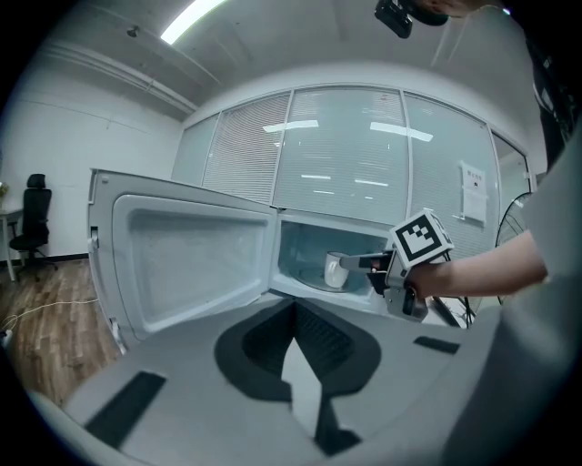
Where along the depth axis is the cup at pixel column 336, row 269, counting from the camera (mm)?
About 361 millimeters
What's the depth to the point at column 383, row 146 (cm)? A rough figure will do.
About 85 centimeters
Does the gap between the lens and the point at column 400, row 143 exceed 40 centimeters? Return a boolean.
True
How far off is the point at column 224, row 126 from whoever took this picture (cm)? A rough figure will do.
About 141 centimeters
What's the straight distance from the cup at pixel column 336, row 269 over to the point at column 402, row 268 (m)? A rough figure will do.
About 0.21 meters
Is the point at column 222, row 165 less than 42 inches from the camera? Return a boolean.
False
